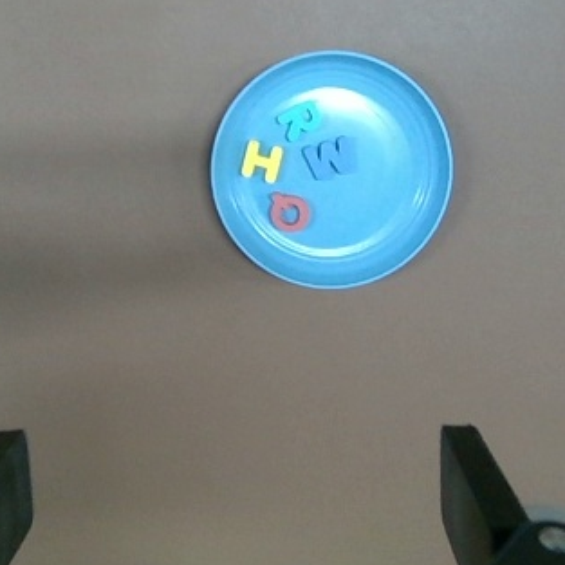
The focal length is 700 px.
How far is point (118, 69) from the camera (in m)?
0.58
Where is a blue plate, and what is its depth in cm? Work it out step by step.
Location: (334, 148)
Edge pixels: (212, 169), (452, 169)
Apparent size = 452 - 212 = 240 px
Real size ≈ 19.7 cm
Depth = focal length * real size / apparent size = 700 * 19.7 / 240 = 57.5 cm
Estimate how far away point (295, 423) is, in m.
0.63
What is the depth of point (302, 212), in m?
0.59
